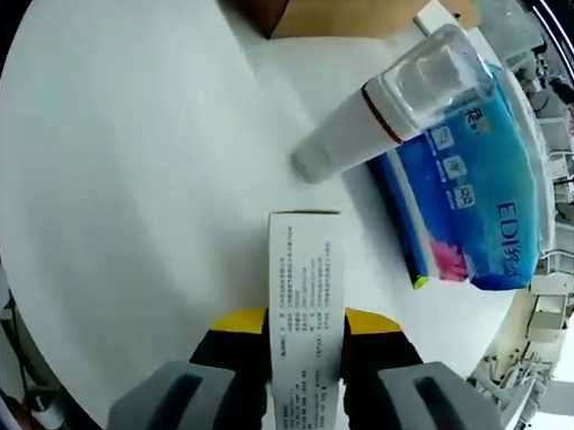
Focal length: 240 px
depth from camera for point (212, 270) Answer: About 13.9 centimeters
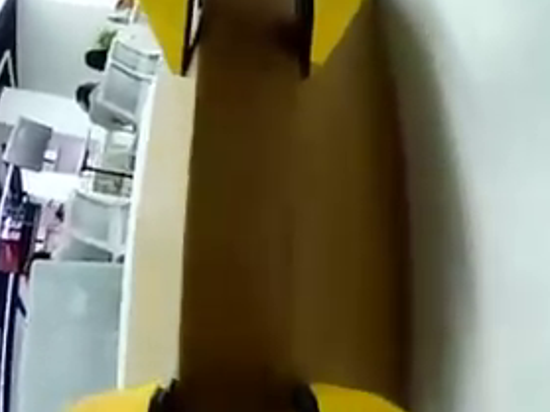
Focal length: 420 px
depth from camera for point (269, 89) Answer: About 14.8 centimeters
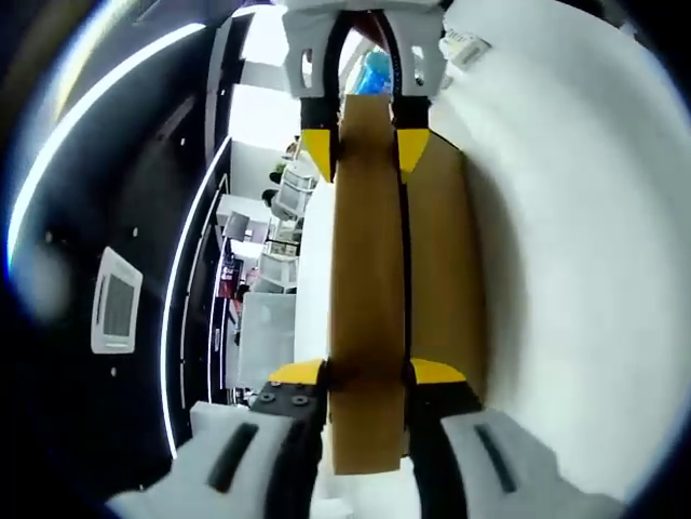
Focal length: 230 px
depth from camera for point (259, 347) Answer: About 89.5 centimeters
